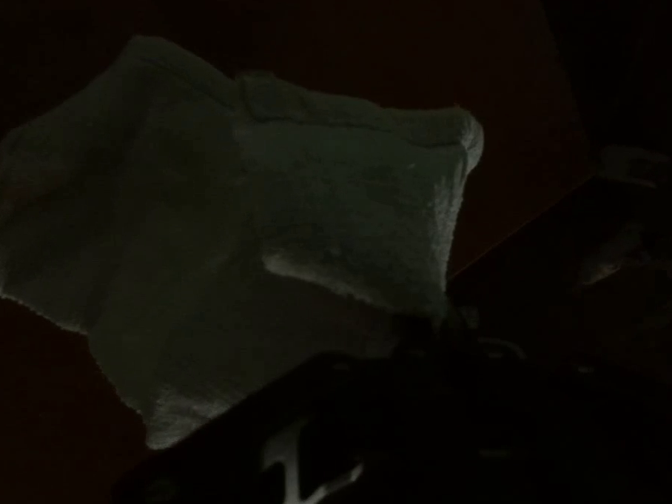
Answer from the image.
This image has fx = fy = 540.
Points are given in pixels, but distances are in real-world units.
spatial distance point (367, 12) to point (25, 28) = 193 millimeters.
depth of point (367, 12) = 337 millimeters.
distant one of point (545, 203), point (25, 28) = Point (545, 203).
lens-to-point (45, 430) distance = 353 millimeters.
